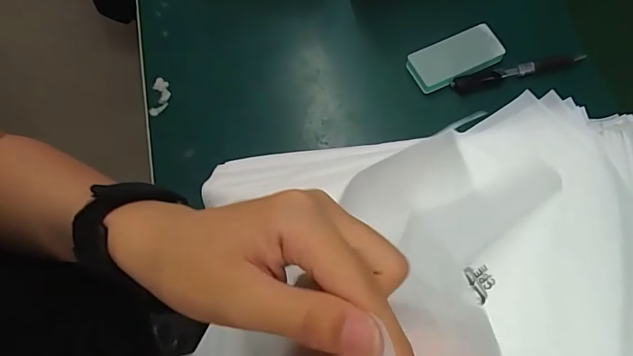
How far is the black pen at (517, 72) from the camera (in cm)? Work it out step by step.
Edge pixels: (452, 87), (585, 55)
Real size across the view ≈ 13.8 cm
Apparent size = √((585 - 452)² + (87 - 55)²) = 137 px
Focal length ≈ 410 px
Distance from the camera = focal length × real size / apparent size = 410 × 13.8 / 137 = 41.3 cm
